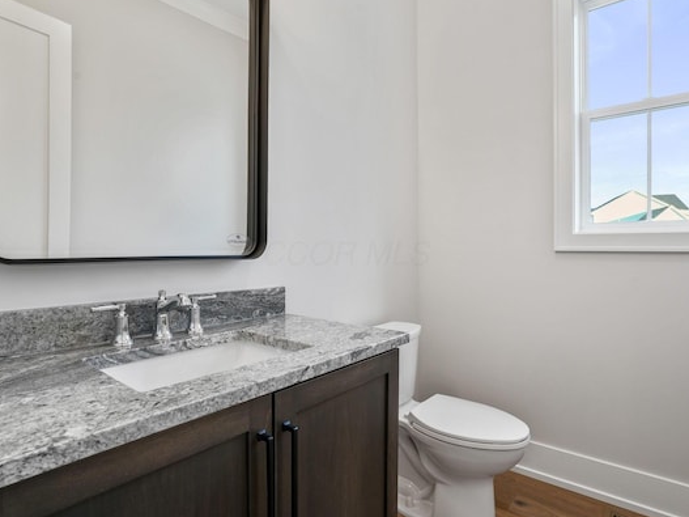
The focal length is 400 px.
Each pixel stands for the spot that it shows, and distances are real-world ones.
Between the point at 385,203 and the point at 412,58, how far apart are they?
2.91ft

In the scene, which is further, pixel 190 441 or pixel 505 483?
pixel 505 483

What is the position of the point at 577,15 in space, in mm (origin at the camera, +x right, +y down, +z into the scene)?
(1097, -1146, 1866)

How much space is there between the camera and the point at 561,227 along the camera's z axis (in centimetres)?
187

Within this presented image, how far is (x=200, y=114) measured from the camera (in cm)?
129

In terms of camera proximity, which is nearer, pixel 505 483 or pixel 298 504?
pixel 298 504

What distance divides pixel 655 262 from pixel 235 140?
1.74m

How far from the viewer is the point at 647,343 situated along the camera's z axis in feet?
5.55

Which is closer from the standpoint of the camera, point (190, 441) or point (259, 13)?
point (190, 441)

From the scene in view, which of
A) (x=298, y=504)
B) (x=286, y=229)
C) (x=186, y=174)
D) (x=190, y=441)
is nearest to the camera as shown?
(x=190, y=441)

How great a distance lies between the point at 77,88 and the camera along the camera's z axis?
1.02 meters

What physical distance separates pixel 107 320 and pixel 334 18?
151 centimetres

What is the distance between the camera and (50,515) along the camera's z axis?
0.55m

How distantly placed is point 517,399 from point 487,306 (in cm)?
48

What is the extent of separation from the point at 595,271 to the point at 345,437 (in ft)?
4.67

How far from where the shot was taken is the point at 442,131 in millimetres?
2212

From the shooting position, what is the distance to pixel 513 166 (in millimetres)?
1996

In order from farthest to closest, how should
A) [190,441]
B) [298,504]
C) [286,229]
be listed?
[286,229]
[298,504]
[190,441]

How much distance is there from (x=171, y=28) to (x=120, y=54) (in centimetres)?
20

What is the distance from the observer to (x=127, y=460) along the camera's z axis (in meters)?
0.62

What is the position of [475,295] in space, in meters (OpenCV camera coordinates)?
(0.70, 0.19, 2.13)

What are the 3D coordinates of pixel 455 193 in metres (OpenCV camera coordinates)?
(0.61, -0.36, 2.17)

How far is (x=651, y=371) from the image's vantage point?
66.5 inches
